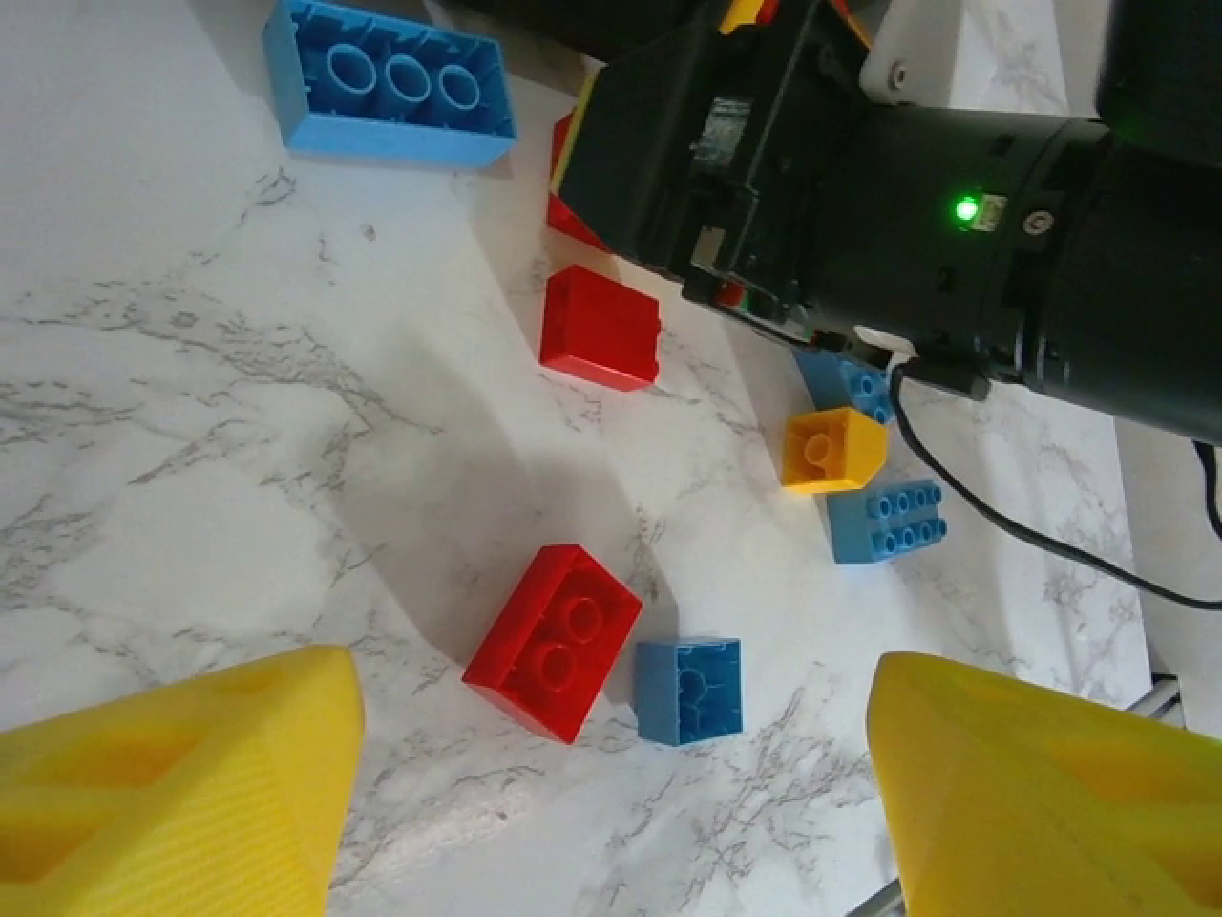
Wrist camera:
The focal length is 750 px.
1. What width must the gripper clear to close on the loose red brick at (x=554, y=640)?
around 37 millimetres
2. how far apart the loose red brick at (x=554, y=640) and the small blue brick at (x=688, y=690)
around 67 millimetres
3. how far away is the loose red brick at (x=554, y=640) from the camera in this shot
around 216 millimetres
